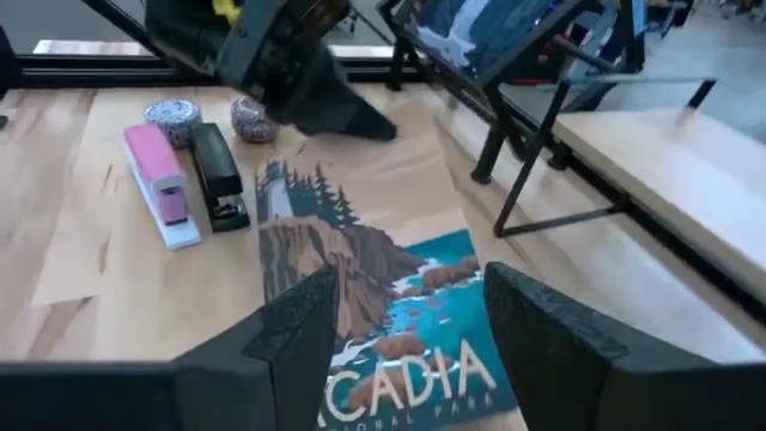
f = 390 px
Query: What's the range from the camera to the black stapler at (217,171)? (Unit: cm) Just the number.
Result: 35.4
Query: Is the pink stapler at (160,177) inside 11cm of the manipulator's finger tips?
Result: no
Query: How far must the arm move sideways so the gripper is aligned with the black stapler at (217,171)? (Unit: cm) Just the number. Positive means left.
Result: 16.1
